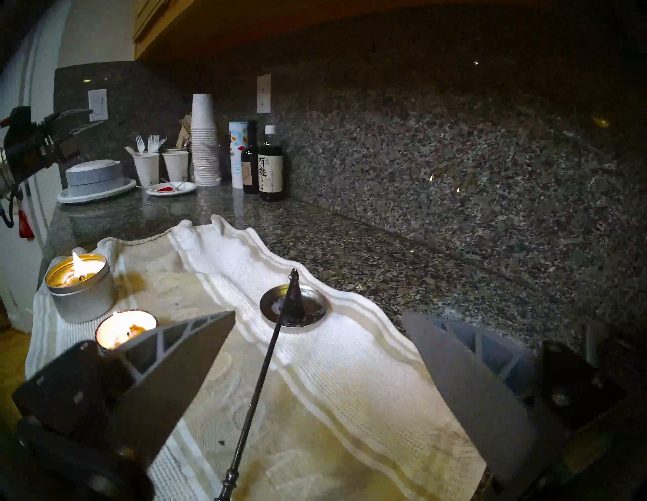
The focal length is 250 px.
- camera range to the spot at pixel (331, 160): 61 centimetres
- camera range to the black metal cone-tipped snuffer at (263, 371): 21 centimetres
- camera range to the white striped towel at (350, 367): 23 centimetres
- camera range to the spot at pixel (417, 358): 25 centimetres
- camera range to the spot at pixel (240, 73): 75 centimetres
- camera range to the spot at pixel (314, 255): 43 centimetres
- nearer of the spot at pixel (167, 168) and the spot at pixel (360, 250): the spot at pixel (360, 250)
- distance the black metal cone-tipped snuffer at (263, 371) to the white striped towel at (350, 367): 8 centimetres
